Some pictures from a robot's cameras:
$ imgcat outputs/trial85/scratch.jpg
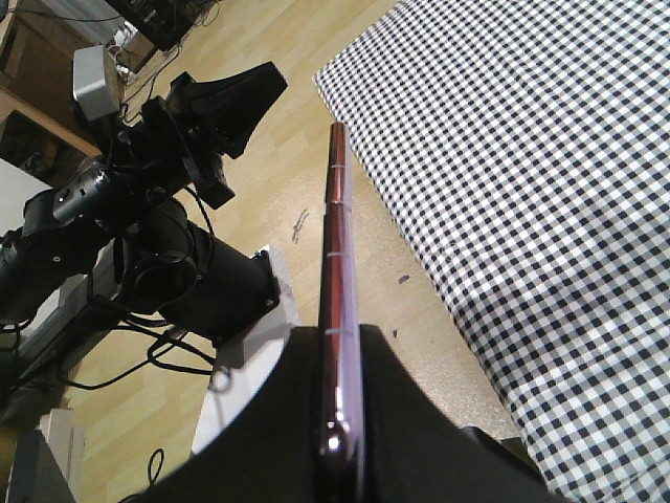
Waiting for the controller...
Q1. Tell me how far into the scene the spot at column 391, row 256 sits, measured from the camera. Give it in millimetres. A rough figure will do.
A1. 1529

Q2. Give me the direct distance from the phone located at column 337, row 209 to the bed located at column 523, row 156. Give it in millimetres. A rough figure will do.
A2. 713

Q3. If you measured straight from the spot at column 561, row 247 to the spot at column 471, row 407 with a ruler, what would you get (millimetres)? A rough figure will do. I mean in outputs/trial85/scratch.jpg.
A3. 659

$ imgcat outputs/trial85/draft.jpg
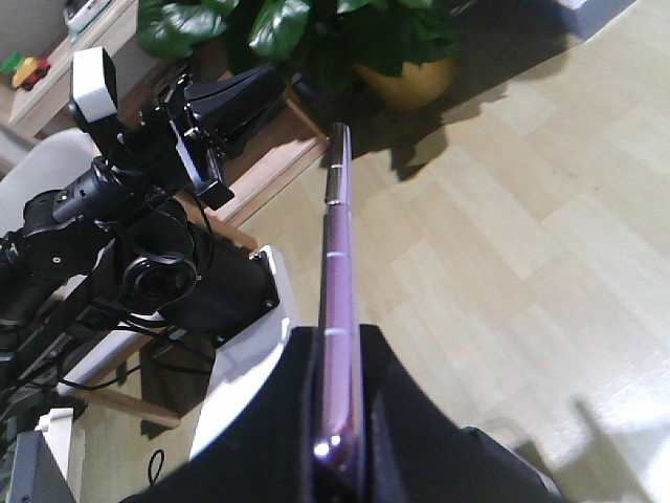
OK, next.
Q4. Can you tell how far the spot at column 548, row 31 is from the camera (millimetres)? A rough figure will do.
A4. 1604

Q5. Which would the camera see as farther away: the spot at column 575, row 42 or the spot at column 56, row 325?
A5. spot at column 575, row 42

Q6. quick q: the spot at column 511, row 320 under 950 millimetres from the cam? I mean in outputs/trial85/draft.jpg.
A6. no

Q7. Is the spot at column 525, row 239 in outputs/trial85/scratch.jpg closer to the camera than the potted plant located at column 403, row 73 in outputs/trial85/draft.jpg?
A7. yes

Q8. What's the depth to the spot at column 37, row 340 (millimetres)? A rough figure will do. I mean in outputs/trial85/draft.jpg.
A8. 497

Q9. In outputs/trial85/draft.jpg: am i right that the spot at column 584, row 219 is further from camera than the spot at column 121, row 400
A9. no

